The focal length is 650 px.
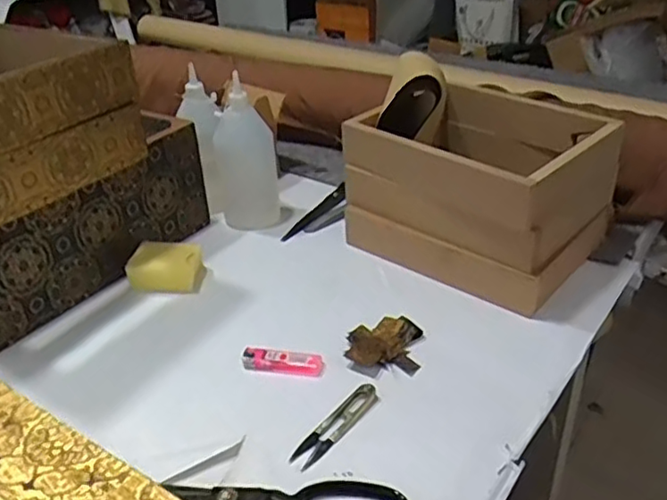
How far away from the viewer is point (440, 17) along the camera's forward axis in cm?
243.7

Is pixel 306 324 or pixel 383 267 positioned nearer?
pixel 306 324

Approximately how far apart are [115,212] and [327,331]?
27.6 centimetres

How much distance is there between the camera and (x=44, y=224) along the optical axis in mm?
654

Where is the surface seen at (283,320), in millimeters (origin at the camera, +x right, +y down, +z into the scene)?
(-53, 75, 684)

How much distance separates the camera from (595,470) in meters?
1.458

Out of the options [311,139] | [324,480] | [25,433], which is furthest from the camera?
[311,139]

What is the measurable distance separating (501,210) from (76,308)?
467 millimetres

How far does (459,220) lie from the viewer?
2.226 feet

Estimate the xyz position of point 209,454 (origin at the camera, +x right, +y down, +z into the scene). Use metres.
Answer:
(-0.103, 0.170, 0.536)

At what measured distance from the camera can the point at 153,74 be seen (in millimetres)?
1121

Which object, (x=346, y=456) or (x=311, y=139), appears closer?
(x=346, y=456)

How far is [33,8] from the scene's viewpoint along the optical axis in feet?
6.768

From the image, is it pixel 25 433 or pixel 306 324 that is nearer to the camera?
pixel 25 433

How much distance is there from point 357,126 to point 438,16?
1.903 meters

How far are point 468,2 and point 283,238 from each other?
1.747 m

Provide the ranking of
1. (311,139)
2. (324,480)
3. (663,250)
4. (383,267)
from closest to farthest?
(324,480) → (383,267) → (311,139) → (663,250)

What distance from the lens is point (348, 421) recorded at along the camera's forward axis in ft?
1.822

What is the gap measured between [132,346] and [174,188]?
0.219 m

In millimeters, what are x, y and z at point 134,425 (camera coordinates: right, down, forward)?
(-177, 156, 575)

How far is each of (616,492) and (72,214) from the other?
3.707 feet

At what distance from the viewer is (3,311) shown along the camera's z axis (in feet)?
2.111

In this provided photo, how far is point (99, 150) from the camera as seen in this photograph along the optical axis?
644 millimetres
